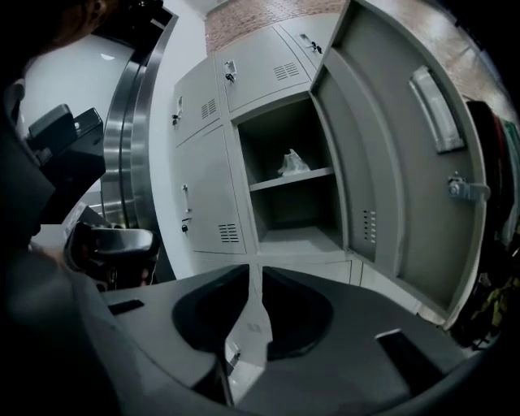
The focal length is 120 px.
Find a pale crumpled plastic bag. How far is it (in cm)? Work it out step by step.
Pixel: (293, 162)
Opposite edges: (281, 176), (301, 158)
Size in pixels = sqrt((301 - 281)**2 + (176 - 158)**2) = 27 px
True size ~ 8.3 cm
Depth = focal length * true size / size in pixels = 120 * 8.3 / 27 = 36.9 cm
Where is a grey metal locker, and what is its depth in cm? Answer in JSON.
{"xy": [279, 212], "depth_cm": 73.2}
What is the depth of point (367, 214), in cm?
18.9
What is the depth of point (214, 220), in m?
0.403
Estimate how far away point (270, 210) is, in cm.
66.5
